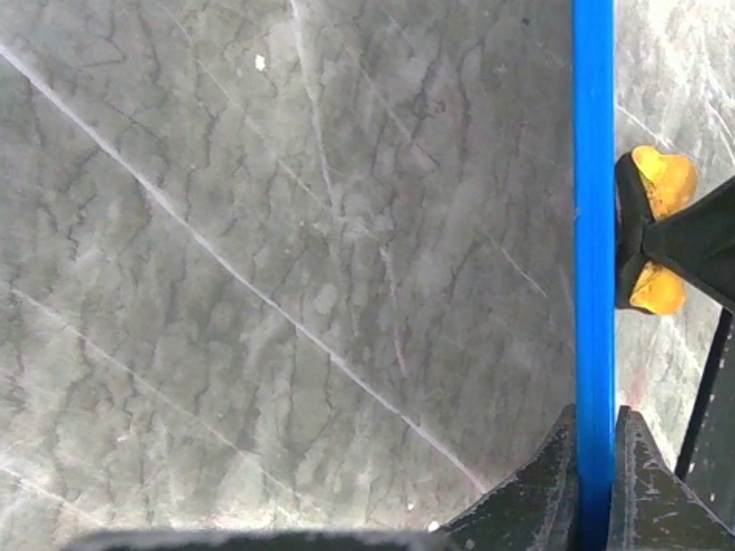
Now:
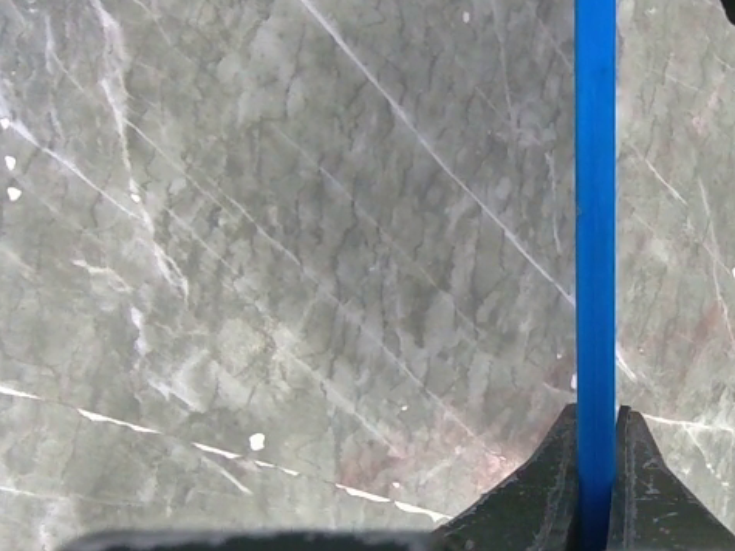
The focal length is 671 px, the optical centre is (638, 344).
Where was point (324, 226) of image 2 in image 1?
[27, 384]
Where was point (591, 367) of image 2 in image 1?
moved
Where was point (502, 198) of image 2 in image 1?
[324, 312]
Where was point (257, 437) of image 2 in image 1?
out of view
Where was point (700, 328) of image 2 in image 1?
hidden
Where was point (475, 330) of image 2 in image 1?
[295, 496]
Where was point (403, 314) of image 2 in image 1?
[180, 497]
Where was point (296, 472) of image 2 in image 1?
out of view
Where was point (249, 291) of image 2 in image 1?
out of view
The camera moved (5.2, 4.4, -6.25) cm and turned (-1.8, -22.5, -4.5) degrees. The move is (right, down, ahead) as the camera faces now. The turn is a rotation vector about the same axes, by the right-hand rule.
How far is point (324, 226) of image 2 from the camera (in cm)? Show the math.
In image 1: (27, 384)
Lens distortion: too large to triangulate
Depth by eye: about 27.9 cm
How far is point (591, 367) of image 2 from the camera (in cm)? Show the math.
In image 1: it moved, so can't triangulate
Depth by eye: about 10.1 cm
